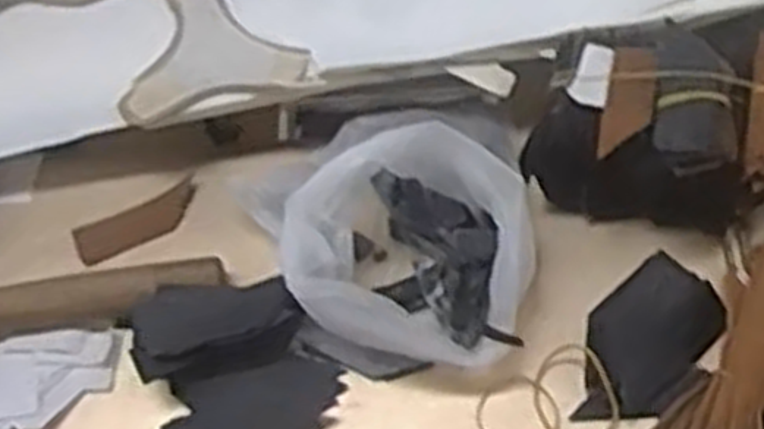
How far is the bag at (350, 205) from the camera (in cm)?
54.8
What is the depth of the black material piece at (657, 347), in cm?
54.9
